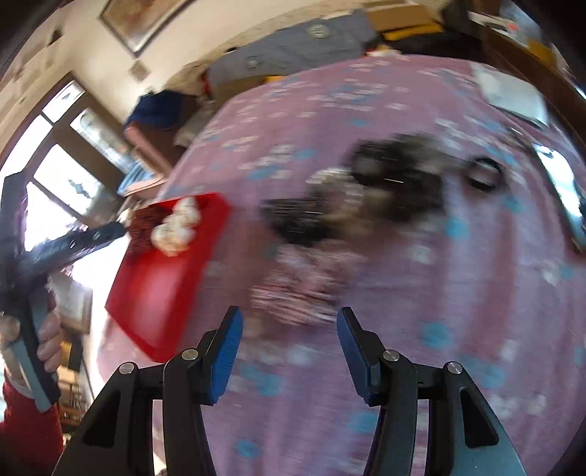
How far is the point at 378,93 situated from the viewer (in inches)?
12.28

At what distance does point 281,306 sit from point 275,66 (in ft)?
5.654

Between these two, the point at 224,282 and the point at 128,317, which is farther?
the point at 128,317

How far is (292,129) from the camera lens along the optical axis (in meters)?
0.352

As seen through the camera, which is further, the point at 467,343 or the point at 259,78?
the point at 259,78

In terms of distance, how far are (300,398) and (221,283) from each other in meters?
0.157

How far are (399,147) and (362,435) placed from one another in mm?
251

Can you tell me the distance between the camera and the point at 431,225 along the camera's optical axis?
7.12 inches

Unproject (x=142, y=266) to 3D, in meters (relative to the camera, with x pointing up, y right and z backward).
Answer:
(-0.026, -0.275, -0.357)

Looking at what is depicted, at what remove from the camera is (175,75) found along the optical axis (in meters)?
1.361

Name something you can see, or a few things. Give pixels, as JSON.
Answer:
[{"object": "black ring", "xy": [483, 174]}]

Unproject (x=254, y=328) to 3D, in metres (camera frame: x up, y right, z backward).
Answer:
(-0.075, -0.034, -0.211)

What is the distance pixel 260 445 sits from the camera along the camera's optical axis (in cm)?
14.8

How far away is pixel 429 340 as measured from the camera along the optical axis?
0.462 feet

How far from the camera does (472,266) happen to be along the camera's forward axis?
5.78 inches

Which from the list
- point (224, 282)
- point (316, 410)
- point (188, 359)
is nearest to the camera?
point (188, 359)

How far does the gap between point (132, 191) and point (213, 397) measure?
10.092 feet

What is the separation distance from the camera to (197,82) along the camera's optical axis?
1.475 metres
